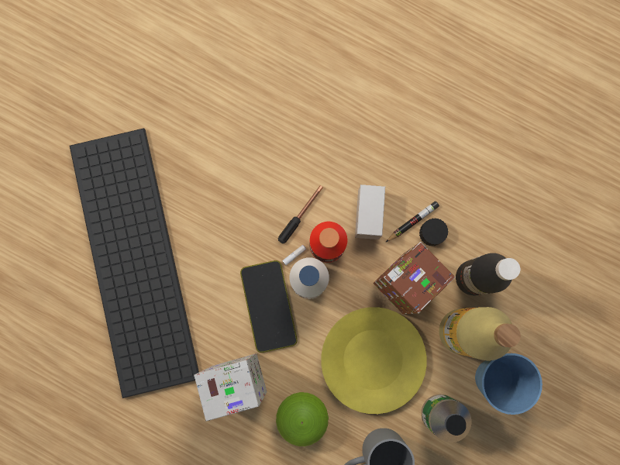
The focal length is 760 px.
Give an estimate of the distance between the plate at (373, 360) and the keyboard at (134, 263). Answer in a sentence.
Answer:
The plate at (373, 360) and the keyboard at (134, 263) sit about 0.43 meters from each other.
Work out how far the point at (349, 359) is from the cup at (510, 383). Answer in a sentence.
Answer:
The 3D distance between the point at (349, 359) and the cup at (510, 383) comes to 0.27 meters.
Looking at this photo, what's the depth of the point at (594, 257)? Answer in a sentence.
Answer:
From the lens, the point at (594, 257) is about 1.28 meters away.
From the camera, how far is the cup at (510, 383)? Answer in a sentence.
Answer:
In camera coordinates, the cup at (510, 383) has a depth of 1.26 meters.
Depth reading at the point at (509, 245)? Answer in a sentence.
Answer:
Relative to the camera, the point at (509, 245) sits at a depth of 1.29 meters.
